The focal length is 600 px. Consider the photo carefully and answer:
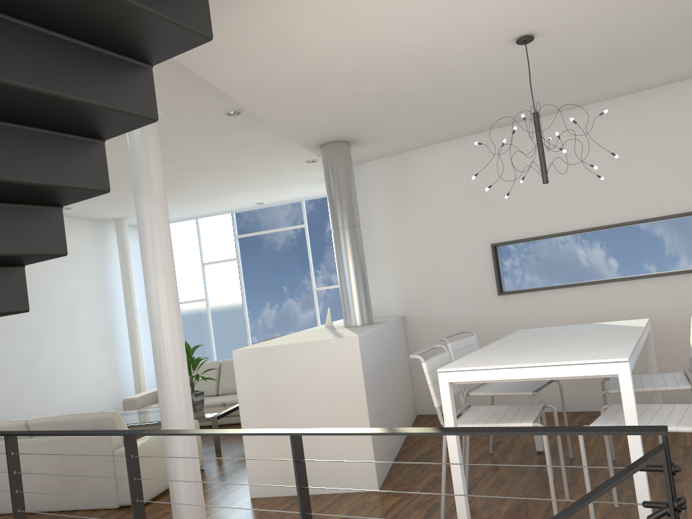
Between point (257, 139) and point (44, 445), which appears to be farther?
point (257, 139)

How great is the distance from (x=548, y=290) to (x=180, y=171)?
3.38 meters

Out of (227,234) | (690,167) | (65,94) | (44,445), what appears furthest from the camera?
(227,234)

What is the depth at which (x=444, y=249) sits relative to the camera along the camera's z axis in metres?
4.88

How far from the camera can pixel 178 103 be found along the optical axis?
3749 millimetres

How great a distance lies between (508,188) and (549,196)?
0.31 metres

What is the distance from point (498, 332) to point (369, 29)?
9.18ft

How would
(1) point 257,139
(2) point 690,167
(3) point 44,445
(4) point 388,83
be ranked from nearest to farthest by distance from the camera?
(4) point 388,83 → (3) point 44,445 → (2) point 690,167 → (1) point 257,139

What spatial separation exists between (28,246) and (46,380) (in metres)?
4.98

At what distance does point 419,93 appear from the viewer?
355 cm

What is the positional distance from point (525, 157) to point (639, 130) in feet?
2.58

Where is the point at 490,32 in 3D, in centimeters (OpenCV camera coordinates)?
(68, -114, 281)

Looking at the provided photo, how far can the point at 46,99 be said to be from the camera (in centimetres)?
151

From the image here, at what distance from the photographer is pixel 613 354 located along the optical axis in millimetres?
2172

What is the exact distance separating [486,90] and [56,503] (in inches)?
143

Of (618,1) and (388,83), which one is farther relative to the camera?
(388,83)

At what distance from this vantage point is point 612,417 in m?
2.38

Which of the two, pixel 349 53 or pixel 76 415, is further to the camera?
pixel 76 415

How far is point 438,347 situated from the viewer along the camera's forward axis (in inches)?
118

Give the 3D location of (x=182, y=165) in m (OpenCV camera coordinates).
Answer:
(-1.44, -0.97, 5.28)

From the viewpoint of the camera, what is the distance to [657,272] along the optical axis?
4205mm

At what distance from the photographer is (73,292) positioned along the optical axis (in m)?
6.85

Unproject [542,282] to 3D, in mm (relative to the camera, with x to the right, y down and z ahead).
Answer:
(1509, 58, 4590)
